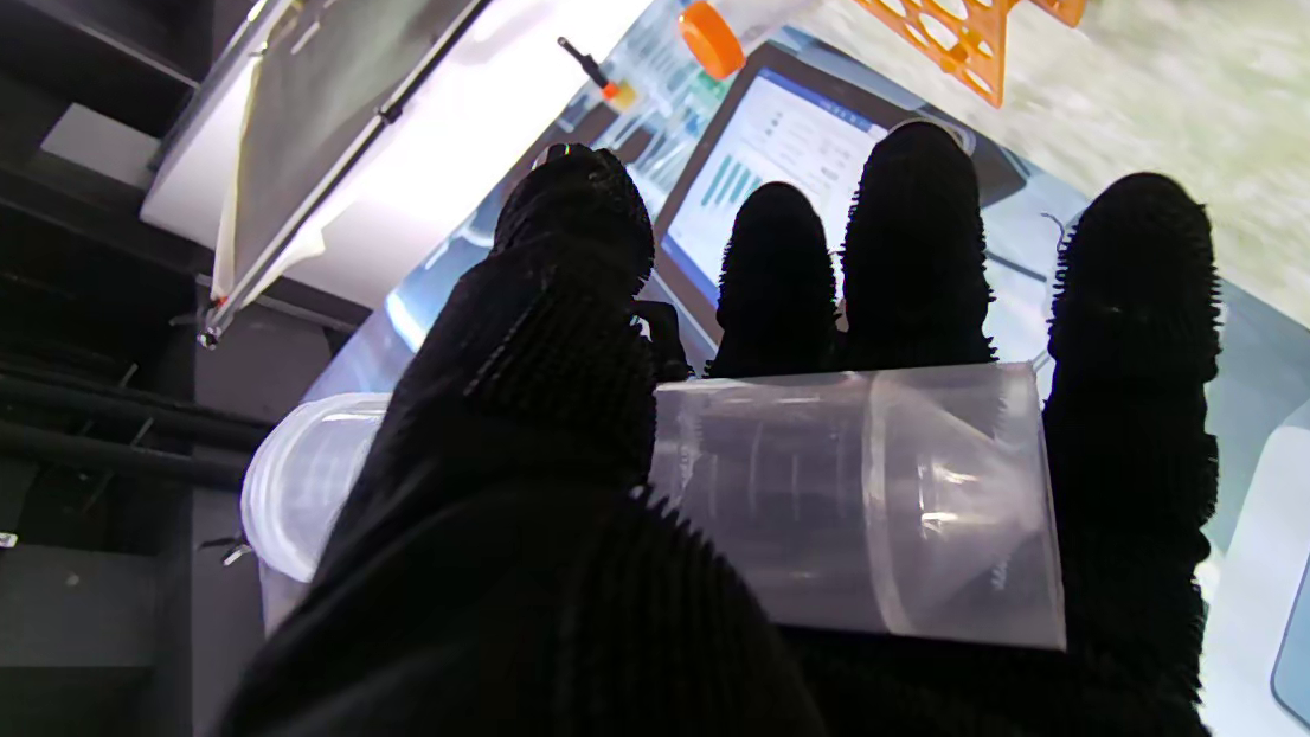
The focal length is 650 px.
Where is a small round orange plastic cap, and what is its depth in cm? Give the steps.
Position in the image: (710, 37)
Endpoints: (688, 6), (733, 73)
Span in the image = √((733 − 688)² + (73 − 6)²) = 81 px
Actual span ≈ 3.3 cm
Depth = focal length × actual span / span in the image = 650 × 3.3 / 81 = 26.5 cm
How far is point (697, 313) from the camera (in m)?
0.822
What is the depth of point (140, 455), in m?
2.428
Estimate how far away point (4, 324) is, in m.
2.778
